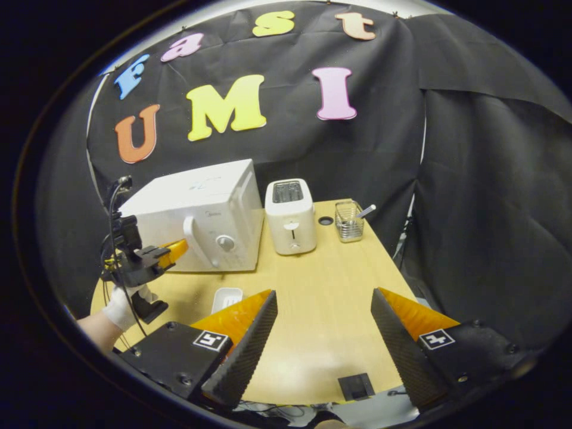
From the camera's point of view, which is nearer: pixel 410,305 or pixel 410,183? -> pixel 410,305
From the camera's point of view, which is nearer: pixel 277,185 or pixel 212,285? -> pixel 212,285
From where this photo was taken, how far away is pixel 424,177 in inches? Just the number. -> 28.6
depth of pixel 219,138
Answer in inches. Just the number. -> 29.2
